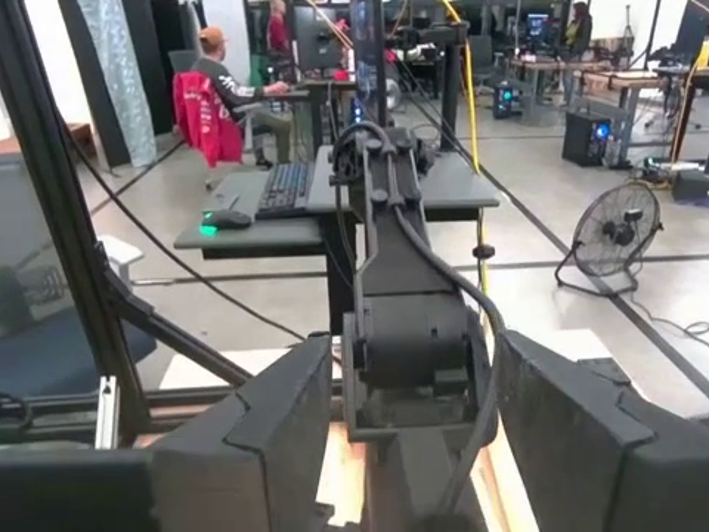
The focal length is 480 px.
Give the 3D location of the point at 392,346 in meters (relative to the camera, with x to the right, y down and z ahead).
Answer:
(0.020, 0.043, 0.255)

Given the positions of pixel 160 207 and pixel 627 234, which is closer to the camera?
pixel 627 234

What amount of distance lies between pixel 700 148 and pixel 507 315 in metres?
3.37

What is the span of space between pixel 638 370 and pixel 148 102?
535.7 centimetres

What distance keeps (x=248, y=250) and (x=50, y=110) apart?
0.67 metres

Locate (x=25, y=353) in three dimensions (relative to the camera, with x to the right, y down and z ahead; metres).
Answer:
(-1.053, 0.282, 1.554)

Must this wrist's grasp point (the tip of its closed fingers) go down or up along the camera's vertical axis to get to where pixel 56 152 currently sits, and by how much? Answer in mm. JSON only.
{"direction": "up", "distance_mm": 135}

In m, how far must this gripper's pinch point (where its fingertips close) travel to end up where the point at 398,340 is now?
0.15

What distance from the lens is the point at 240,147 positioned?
14.050 ft

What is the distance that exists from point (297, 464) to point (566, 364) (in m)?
0.05

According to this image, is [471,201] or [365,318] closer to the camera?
[365,318]

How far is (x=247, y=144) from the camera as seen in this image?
4290 millimetres

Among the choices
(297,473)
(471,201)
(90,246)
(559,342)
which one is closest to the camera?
(297,473)

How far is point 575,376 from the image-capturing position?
0.08m

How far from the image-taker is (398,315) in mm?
261

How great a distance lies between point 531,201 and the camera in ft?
12.69

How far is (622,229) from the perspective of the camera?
249.9cm

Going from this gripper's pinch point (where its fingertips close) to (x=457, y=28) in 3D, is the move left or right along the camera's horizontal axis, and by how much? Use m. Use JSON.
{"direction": "right", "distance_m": 0.255}

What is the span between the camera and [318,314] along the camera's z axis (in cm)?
259.9

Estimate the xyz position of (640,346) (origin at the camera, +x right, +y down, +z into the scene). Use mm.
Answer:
(1349, 379, 2179)

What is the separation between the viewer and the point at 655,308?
2.44 m

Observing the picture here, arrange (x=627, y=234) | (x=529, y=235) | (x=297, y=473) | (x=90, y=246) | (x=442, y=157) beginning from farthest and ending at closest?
(x=529, y=235), (x=627, y=234), (x=442, y=157), (x=90, y=246), (x=297, y=473)

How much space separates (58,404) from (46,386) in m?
0.84

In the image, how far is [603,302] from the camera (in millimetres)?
2525

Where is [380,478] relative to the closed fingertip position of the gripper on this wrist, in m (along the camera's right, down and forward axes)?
(-0.002, 0.084, 0.121)

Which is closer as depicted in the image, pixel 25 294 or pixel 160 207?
pixel 25 294
